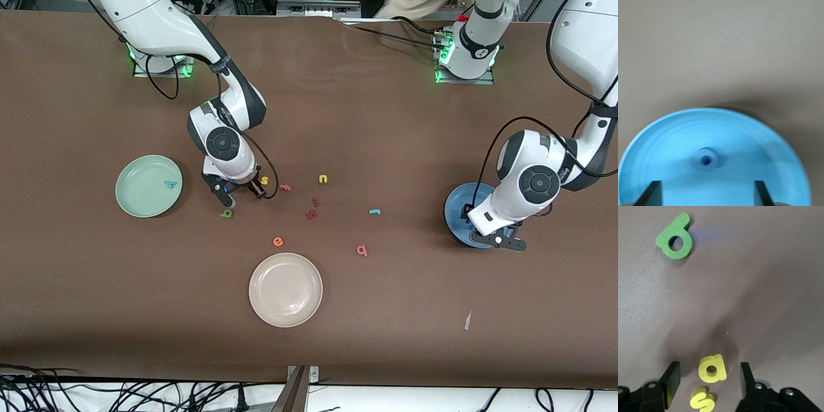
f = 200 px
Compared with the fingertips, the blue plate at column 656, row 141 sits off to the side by 6cm left.
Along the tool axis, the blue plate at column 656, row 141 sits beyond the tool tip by 5cm.
